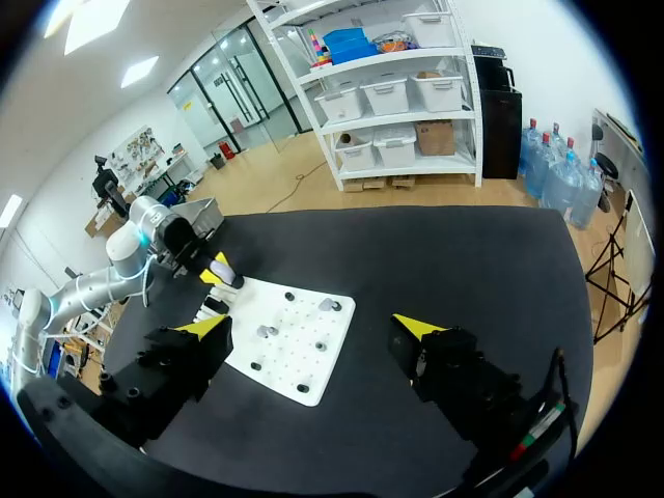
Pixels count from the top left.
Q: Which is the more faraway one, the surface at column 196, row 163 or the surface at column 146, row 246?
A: the surface at column 196, row 163
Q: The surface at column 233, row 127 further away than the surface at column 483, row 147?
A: yes
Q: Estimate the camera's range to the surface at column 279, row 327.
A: around 12.0 inches
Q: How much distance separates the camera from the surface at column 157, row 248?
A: around 15.4 inches
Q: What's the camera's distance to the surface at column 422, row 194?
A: around 57.0 inches
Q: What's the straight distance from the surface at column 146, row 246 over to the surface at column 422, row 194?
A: around 63.2 inches
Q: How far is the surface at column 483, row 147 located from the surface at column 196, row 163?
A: around 200.7 inches
